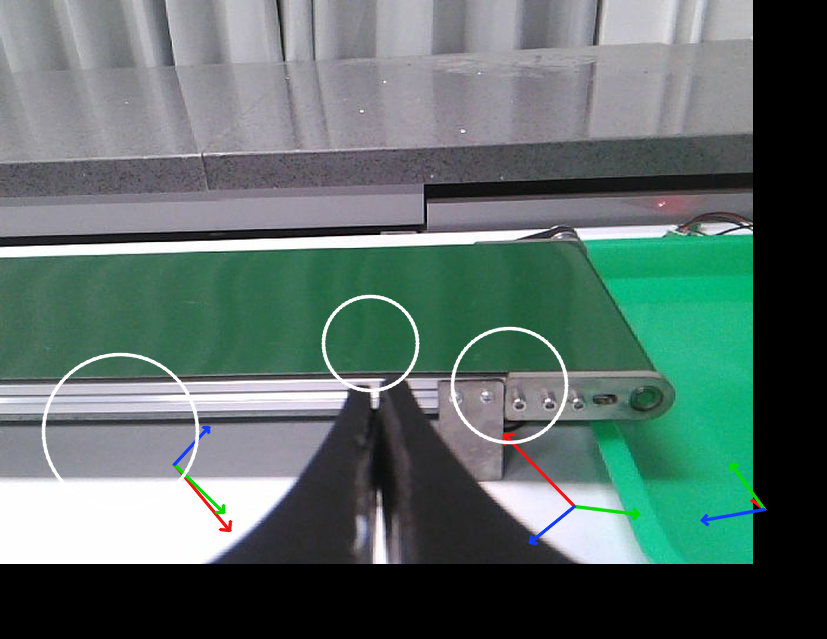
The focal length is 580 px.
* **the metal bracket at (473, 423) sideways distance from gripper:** 5 centimetres to the right
